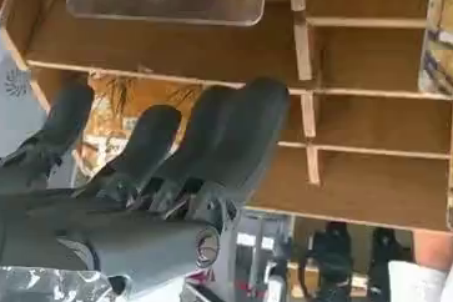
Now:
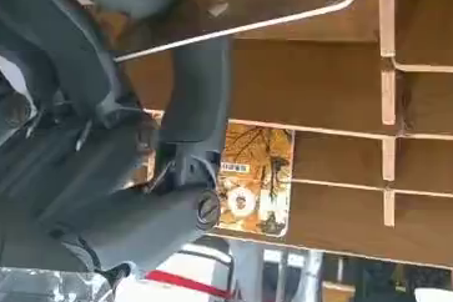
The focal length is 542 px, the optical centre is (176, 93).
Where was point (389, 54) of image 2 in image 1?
[300, 7]
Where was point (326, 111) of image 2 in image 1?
[247, 67]
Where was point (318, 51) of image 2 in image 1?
hidden
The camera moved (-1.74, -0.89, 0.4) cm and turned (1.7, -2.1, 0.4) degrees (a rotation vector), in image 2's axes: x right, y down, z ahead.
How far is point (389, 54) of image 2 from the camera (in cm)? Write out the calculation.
Match in image 1: (300, 7)
Lens distortion: small
With the camera's turn undone = (300, 7) rotated by (-1.7, 2.1, -0.4) degrees = (320, 22)
Parallax in x = 320 - 389 = -69 px
Pixels from centre = 320 - 176 = 144 px
Depth = (focal length * move right - pixels from centre * move ahead) / parallax = (542 * (-1.74) - 144 * 0.4) / (-69) = (-943.08 - 57.6) / (-69) = -1000.68 / (-69) = 14.5 cm
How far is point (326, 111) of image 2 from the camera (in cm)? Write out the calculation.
Match in image 1: (247, 67)
Lens distortion: small
With the camera's turn undone = (247, 67) rotated by (-1.7, 2.1, -0.4) degrees = (267, 82)
Parallax in x = 267 - 326 = -59 px
Pixels from centre = 267 - 176 = 91 px
Depth = (focal length * move right - pixels from centre * move ahead) / parallax = (542 * (-1.74) - 91 * 0.4) / (-59) = (-943.08 - 36.4) / (-59) = -979.48 / (-59) = 16.6 cm
